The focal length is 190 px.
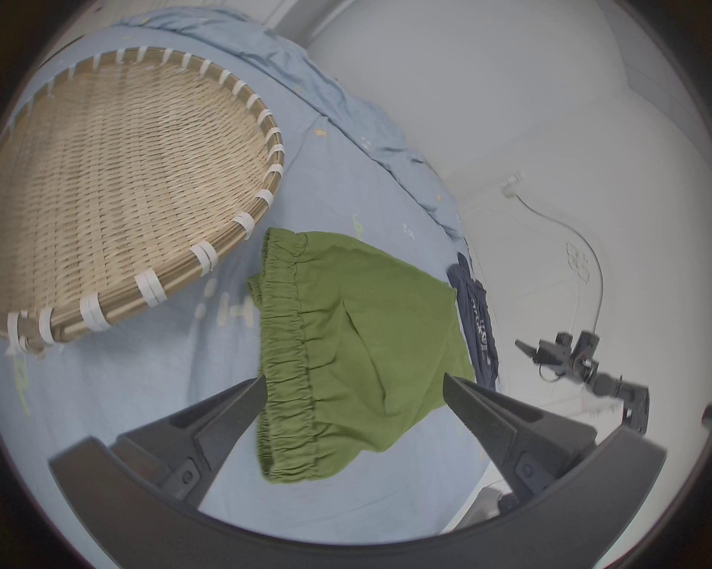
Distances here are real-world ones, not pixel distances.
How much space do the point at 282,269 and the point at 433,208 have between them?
69.7 cm

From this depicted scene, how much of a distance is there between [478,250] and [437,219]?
1.764 ft

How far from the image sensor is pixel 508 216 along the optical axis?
941 mm

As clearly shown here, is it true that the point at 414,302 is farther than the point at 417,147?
No

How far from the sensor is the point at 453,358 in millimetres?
317

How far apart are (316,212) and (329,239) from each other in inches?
3.90

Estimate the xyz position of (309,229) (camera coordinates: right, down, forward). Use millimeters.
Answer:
(-56, -68, 227)

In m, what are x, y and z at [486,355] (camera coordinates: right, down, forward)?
(0.490, 0.264, 0.611)

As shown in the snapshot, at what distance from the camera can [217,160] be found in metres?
0.140

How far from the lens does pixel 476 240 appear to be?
1070mm

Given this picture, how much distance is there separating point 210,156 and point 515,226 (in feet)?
4.357

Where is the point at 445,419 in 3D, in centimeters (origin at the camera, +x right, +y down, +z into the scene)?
(17.2, 25.7, 29.9)

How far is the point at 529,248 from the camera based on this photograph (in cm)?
80.2

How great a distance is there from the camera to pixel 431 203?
660mm

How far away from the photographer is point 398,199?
1.627 feet

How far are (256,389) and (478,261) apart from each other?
4.073 feet

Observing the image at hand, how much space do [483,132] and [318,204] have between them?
1796 millimetres

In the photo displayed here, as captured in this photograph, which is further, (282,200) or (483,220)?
(483,220)

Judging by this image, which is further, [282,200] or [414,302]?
[414,302]

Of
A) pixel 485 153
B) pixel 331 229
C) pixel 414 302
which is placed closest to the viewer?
pixel 331 229

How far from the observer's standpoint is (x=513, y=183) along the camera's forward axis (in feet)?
3.126

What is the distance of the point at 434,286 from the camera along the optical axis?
38.1 cm

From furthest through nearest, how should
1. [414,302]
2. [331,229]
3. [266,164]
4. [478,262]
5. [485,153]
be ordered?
[485,153] → [478,262] → [414,302] → [331,229] → [266,164]
